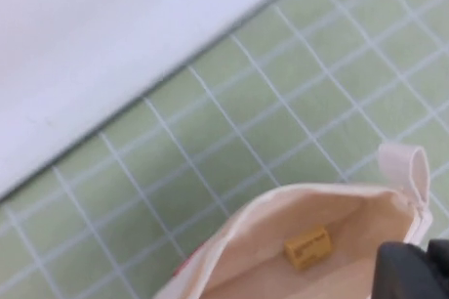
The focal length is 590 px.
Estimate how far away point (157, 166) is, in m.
0.527
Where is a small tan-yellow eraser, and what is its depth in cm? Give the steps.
Pixel: (308, 248)
Edges: (287, 259), (331, 239)
Size in pixels = sqrt((331 - 287)^2 + (259 - 239)^2) = 48 px
Real size ≈ 3.9 cm
Distance = focal length * real size / size in pixels = 590 * 3.9 / 48 = 47.9 cm
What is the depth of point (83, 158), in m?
0.532
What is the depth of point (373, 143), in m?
0.527
